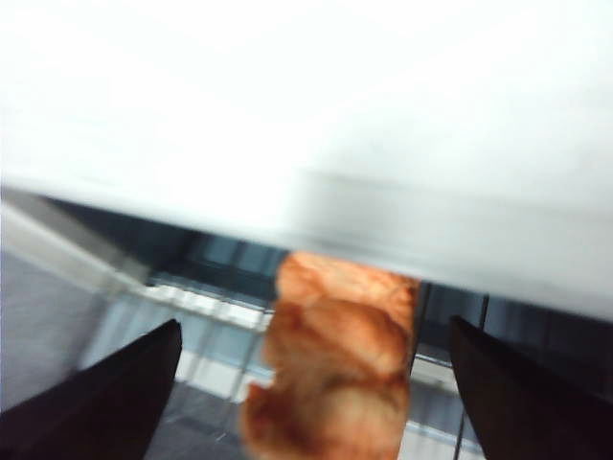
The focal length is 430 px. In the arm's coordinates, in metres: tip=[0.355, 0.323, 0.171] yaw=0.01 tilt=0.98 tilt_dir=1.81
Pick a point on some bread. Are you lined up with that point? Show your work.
Bread: at (336, 375)
Going straight down, the gripper lands at: (317, 332)
Error right in the image: about 0.012 m
Error up in the image: about -0.018 m
Image right, in the arm's axes = (cos(yaw), sin(yaw)) = (cos(0.01), sin(0.01)) = (1.000, 0.010)
Image up, in the arm's axes = (-sin(yaw), cos(yaw)) = (-0.010, 1.000)
Move = error right * image right + error up * image up = 0.012 * (1.000, 0.010) + (-0.018) * (-0.010, 1.000) = (0.012, -0.018) m
New position = tip + move = (0.355, 0.323) + (0.012, -0.018) = (0.367, 0.305) m
Distance to move = sqrt(0.012^2 + (-0.018)^2) = 0.022 m
Lined up (within 0.02 m)? 0.022 >= 0.02, so no
